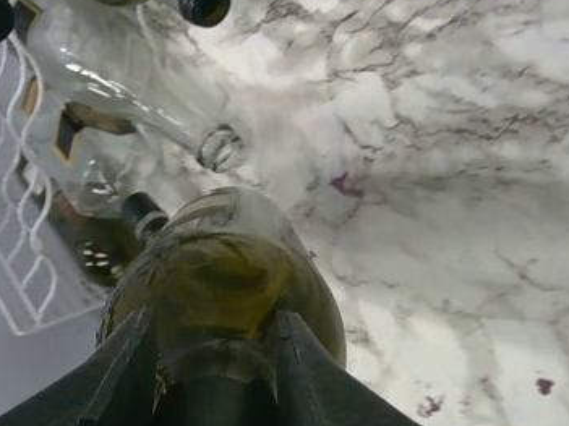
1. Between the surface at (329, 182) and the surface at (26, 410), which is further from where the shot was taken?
the surface at (329, 182)
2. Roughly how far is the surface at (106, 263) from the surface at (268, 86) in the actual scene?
about 0.257 m
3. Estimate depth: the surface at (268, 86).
about 0.403 m
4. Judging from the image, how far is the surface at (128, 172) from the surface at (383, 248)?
about 0.255 m
